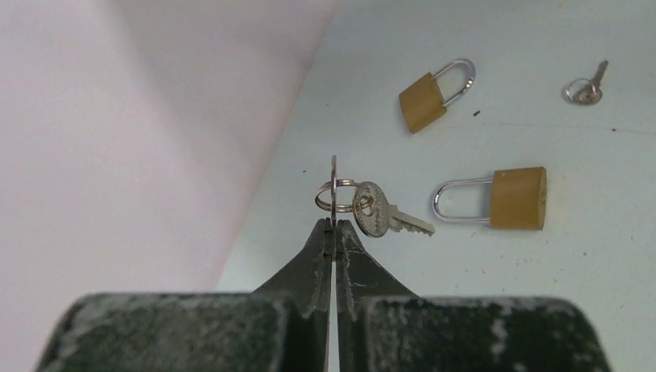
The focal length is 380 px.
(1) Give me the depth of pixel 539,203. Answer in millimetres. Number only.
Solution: 318
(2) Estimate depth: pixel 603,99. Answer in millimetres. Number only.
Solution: 316
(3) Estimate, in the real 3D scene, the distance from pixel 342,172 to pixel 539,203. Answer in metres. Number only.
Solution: 0.290
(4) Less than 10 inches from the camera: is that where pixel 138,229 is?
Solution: no
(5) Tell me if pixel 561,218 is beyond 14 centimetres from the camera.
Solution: yes
